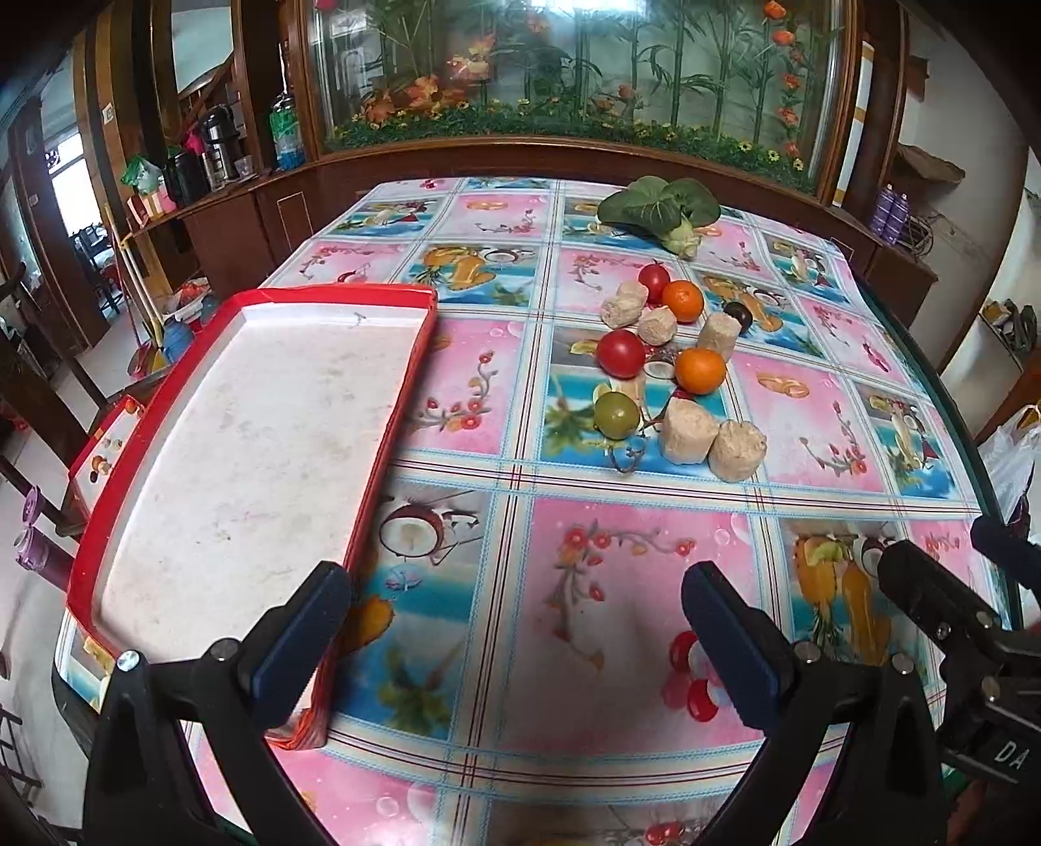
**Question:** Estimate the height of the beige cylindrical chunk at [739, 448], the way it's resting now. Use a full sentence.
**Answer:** In this pose, the height of the beige cylindrical chunk at [739, 448] is 26 mm.

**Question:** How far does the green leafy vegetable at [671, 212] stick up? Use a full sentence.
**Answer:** The green leafy vegetable at [671, 212] stands 71 mm high.

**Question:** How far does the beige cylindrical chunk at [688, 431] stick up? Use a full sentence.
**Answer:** In this pose, the height of the beige cylindrical chunk at [688, 431] is 29 mm.

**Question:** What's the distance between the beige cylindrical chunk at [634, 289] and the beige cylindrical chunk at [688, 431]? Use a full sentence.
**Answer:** The beige cylindrical chunk at [634, 289] and the beige cylindrical chunk at [688, 431] sit about 154 mm from each other.

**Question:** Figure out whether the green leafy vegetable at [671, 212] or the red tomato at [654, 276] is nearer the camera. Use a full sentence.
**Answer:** Looking at the red tomato at [654, 276] and the green leafy vegetable at [671, 212], what sits nearer the lens is the red tomato.

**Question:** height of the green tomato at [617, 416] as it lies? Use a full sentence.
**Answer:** The green tomato at [617, 416] rises 22 mm from the table.

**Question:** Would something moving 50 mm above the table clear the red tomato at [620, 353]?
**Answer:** Yes.

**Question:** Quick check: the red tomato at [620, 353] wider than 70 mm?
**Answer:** No.

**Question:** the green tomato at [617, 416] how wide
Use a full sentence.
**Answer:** Edge to edge, the green tomato at [617, 416] spans 27 mm.

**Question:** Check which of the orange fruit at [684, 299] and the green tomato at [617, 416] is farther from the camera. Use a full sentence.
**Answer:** Of the two, the orange fruit at [684, 299] and the green tomato at [617, 416], the farther is the orange fruit.

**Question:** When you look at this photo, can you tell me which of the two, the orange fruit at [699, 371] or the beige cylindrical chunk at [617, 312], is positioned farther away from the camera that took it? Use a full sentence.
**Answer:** Ranking the orange fruit at [699, 371] and the beige cylindrical chunk at [617, 312] by depth, the farther comes out as the beige cylindrical chunk.

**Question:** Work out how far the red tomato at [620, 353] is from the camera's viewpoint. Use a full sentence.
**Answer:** The photo places the red tomato at [620, 353] at a depth of 240 mm.

